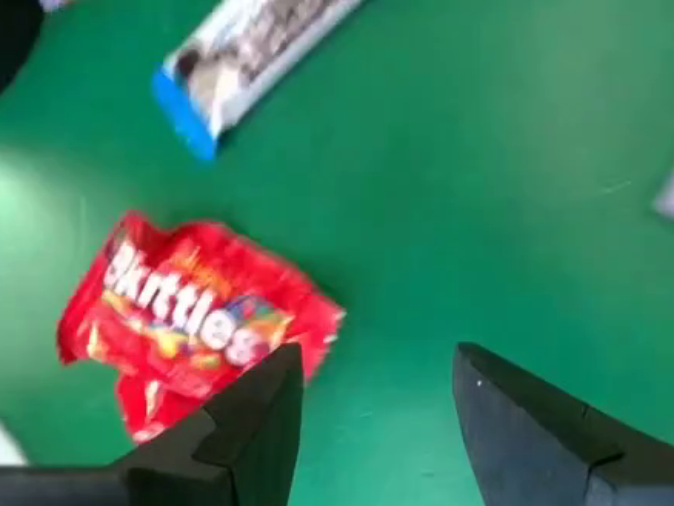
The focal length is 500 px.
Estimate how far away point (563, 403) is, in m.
0.076
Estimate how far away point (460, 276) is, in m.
0.135
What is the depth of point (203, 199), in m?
0.159
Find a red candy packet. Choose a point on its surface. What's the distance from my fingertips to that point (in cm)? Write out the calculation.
Where the fingertips would meet: at (385, 368), depth ≈ 11.0 cm
Red candy packet: at (190, 302), depth ≈ 14.6 cm
Forward = object depth − fingertip depth = 14.6 − 11.0 = 3.6 cm
Right of the fingertips ≈ -5.4 cm
Down from the fingertips ≈ -1.3 cm
Total distance = √(forward² + right² + down²) = √(3.6² + (-5.4)² + (-1.3)²) = 6.6 cm
